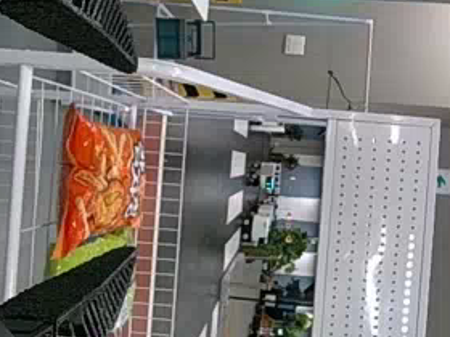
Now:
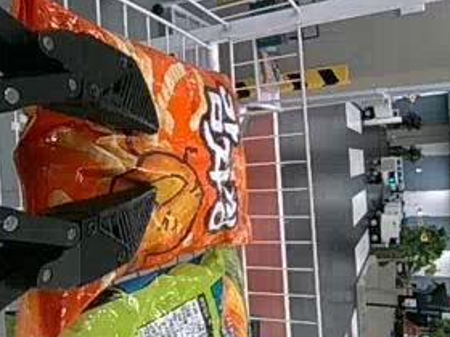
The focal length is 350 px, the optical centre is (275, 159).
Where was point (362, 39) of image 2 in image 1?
[251, 66]
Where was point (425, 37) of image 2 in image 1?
[299, 76]
